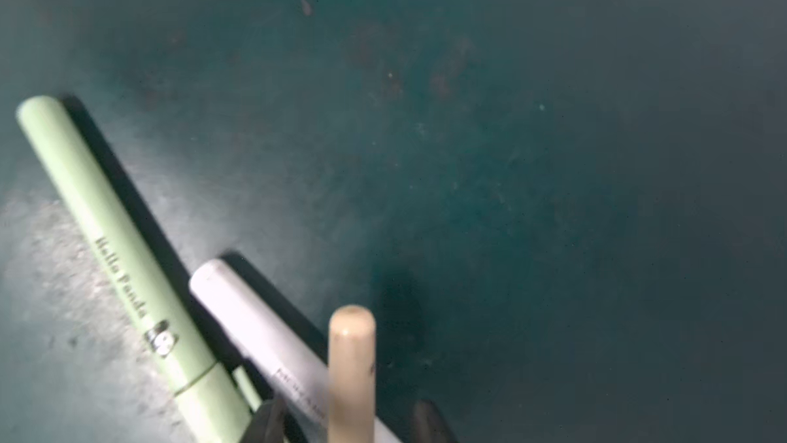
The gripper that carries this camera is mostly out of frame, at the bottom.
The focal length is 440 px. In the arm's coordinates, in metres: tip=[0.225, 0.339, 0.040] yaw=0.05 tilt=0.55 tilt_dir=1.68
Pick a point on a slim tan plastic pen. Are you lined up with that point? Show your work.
Slim tan plastic pen: pixel (351, 341)
Spot straight below the gripper: (342, 426)
Error right in the image ≈ 0.002 m
Error up in the image ≈ 0.017 m
Image right, in the arm's axes = (cos(yaw), sin(yaw)) = (cos(0.05), sin(0.05)) = (0.999, 0.050)
Image up, in the arm's axes = (-sin(yaw), cos(yaw)) = (-0.050, 0.999)
Move = error right × image right + error up × image up = 0.002 × (0.999, 0.050) + 0.017 × (-0.050, 0.999) = (0.001, 0.017) m
Target = tip + move = (0.225, 0.339) + (0.001, 0.017) = (0.226, 0.356) m
Length of the move = √(0.001² + 0.017²) = 0.017 m
Lined up (within 0.02 m)? 0.017 < 0.02, so yes
